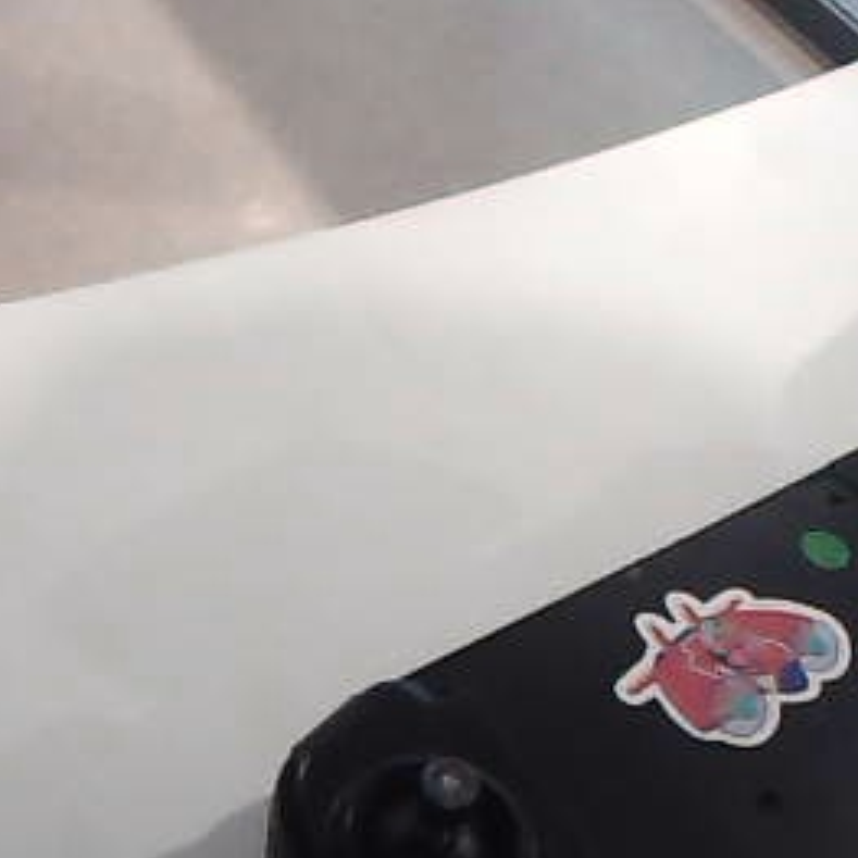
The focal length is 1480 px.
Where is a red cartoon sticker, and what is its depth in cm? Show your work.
Pixel: (735, 667)
Opposite edges: (641, 638), (820, 692)
Apparent span = sqrt((820 - 641)^2 + (692 - 638)^2) = 187 px
Real span: about 3.6 cm
Distance from the camera = focal length * real span / apparent span = 1480 * 3.6 / 187 = 28.5 cm
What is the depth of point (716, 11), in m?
1.804
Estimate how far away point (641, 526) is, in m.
0.340
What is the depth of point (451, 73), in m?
1.632
